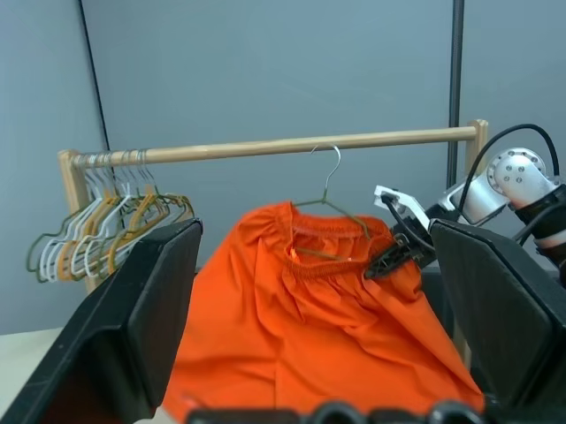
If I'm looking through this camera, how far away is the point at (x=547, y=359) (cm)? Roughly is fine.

Around 6 cm

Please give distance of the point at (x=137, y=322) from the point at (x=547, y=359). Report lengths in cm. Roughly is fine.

Around 7 cm

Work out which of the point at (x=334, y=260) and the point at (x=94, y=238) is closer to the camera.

The point at (x=334, y=260)

